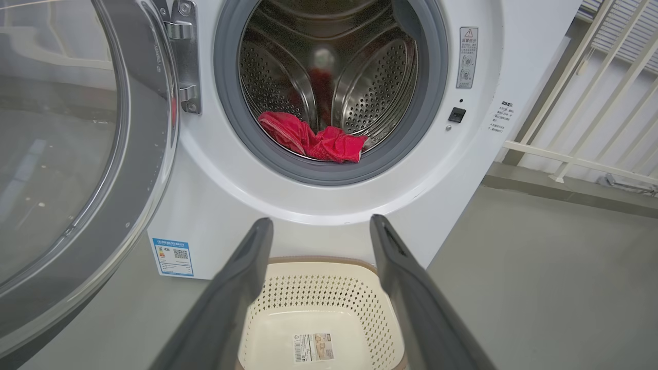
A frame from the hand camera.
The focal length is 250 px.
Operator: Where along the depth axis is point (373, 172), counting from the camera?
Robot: Approximately 43.4 centimeters
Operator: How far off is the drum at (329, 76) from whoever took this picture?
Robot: Approximately 66.1 centimeters
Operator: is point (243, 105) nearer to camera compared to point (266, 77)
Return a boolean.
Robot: True
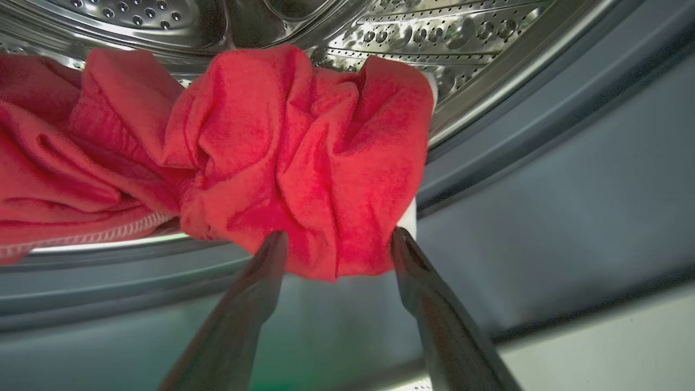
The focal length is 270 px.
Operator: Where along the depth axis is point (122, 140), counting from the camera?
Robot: Approximately 10.6 centimeters
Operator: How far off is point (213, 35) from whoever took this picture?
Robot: Approximately 29.9 centimeters
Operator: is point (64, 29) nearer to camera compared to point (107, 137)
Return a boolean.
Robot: False
